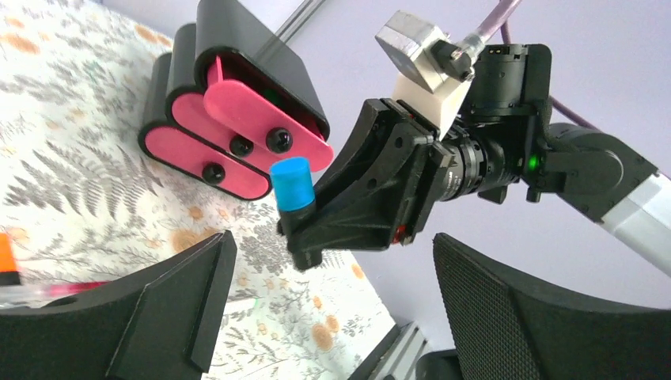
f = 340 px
| the surface at [53, 155] range from camera (millimeters) | 332 |
| spatial distance the surface at [288, 330] to the surface at [30, 138] (millimeters) | 344 |
| the surface at [288, 330]/the surface at [36, 145] closer to camera | surface at [36, 145] |
| front-most of the surface at [113, 305], the surface at [30, 138] | surface at [113, 305] |
| d(the surface at [36, 145], the surface at [53, 155]) (millimeters) | 15 |
| range the surface at [50, 36] to the surface at [113, 305] (millimeters) | 530 |
| distance camera to the surface at [266, 317] (millimeters) | 418 |
